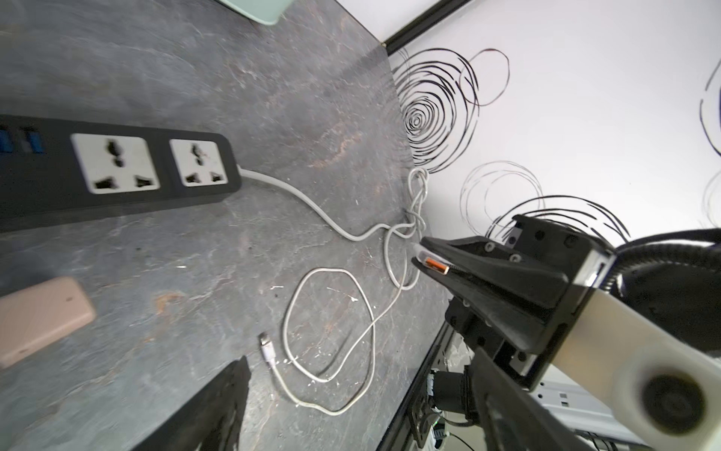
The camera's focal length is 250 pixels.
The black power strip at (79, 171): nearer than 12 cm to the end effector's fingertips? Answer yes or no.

No

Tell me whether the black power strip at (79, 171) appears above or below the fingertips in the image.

Above

